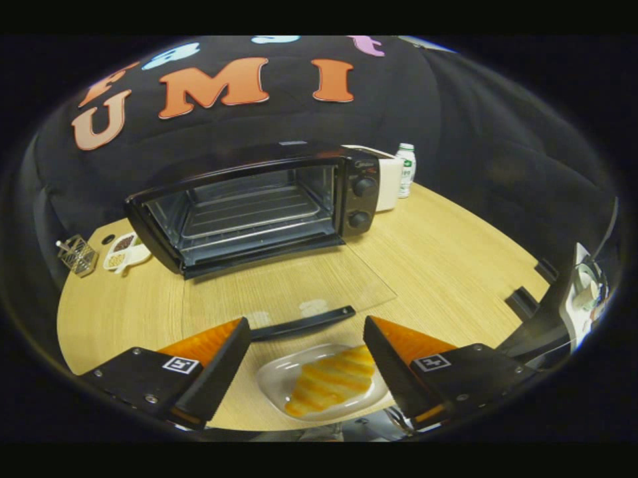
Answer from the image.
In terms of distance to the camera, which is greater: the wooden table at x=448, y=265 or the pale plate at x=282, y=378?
It would be the wooden table.
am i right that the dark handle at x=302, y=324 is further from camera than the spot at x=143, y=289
no
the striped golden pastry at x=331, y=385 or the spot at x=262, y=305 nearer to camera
Should be the striped golden pastry at x=331, y=385.
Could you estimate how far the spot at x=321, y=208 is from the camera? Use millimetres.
Somewhere near 383 mm.
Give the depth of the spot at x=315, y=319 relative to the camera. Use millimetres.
Roughly 256 mm.
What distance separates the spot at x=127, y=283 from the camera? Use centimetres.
About 34 cm from the camera.
